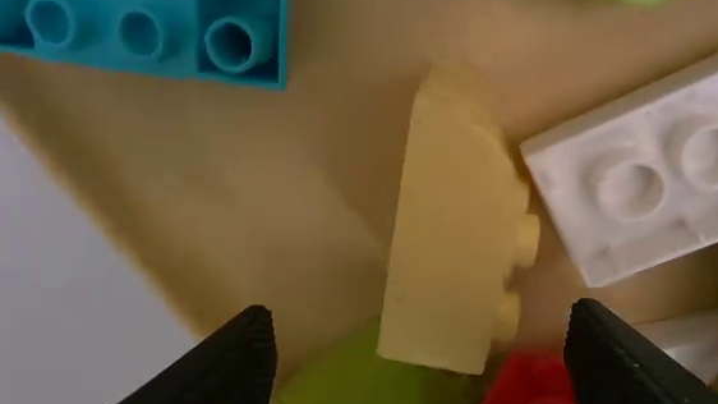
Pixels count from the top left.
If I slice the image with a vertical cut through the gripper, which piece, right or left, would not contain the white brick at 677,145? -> left
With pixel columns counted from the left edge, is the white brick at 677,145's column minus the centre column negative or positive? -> positive
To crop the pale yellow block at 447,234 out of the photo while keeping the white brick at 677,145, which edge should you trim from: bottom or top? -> bottom
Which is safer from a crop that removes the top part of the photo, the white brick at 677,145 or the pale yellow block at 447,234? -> the pale yellow block
